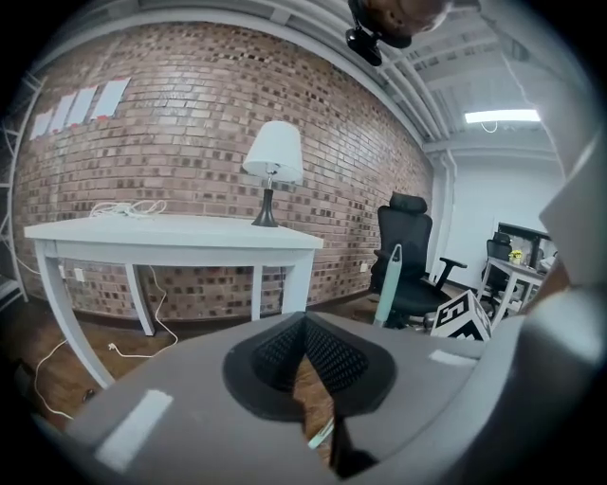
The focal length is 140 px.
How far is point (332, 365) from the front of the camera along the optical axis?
0.07m

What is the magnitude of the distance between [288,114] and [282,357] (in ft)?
3.85

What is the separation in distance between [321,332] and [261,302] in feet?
3.29

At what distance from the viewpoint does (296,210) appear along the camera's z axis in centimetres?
95.6

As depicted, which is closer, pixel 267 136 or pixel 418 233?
pixel 267 136

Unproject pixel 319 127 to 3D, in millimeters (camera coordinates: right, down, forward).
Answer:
(117, -856, 899)

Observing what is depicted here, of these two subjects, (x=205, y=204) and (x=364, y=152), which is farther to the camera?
(x=364, y=152)

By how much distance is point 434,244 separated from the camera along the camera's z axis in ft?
7.72

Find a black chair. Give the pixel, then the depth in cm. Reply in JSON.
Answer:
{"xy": [412, 256], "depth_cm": 102.1}

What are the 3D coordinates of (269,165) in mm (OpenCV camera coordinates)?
(-117, -267, 456)

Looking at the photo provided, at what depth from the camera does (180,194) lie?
604 millimetres

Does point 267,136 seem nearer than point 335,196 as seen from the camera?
Yes

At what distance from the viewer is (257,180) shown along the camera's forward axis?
2.598ft

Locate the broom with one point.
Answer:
(386, 283)

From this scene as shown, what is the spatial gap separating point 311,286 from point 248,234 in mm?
976

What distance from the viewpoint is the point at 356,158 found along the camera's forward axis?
3.687 ft

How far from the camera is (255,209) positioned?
82.4cm

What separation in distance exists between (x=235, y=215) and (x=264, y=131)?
1.664 feet

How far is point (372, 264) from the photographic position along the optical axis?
154.4cm
